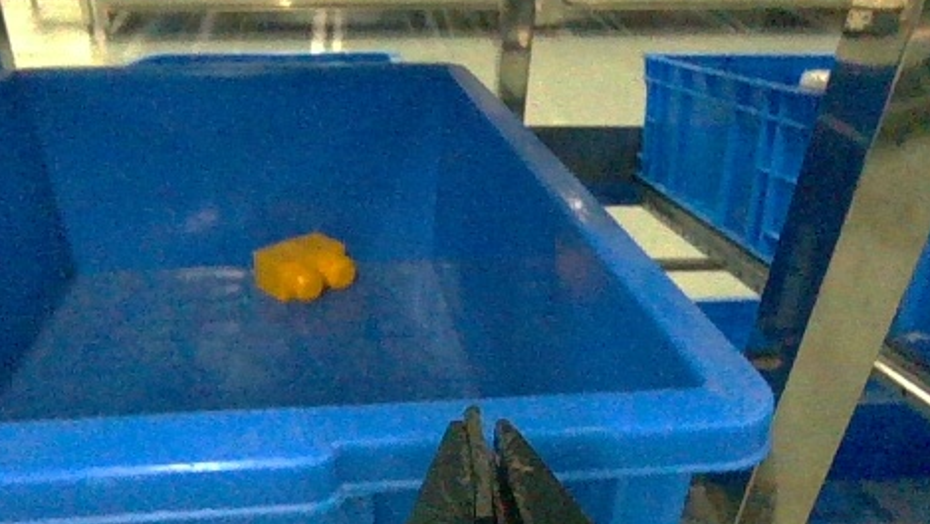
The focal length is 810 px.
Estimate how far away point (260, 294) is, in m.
0.630
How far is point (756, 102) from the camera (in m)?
0.770
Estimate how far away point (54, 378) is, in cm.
52.6
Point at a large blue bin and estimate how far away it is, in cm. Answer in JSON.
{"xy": [84, 485], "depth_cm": 17.7}
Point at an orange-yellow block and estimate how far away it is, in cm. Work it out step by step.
Location: (300, 266)
Endpoints: (259, 284), (345, 253)
Span in pixels = √((345 − 259)² + (284 − 253)²) = 91 px
Physical span ≈ 7.1 cm
Distance = focal length × physical span ÷ span in pixels = 810 × 7.1 ÷ 91 = 63.2 cm
